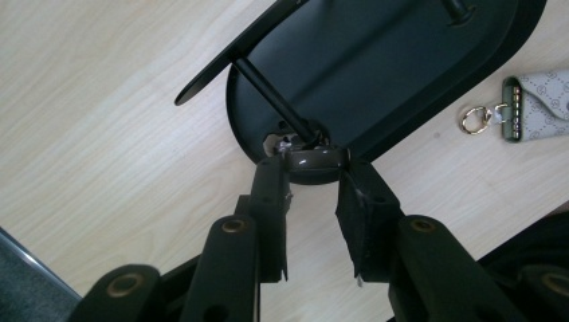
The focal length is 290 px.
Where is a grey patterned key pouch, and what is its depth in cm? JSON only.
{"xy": [532, 113], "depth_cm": 26.7}
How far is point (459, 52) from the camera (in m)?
0.27
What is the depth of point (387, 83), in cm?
27.6
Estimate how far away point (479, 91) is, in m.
0.28
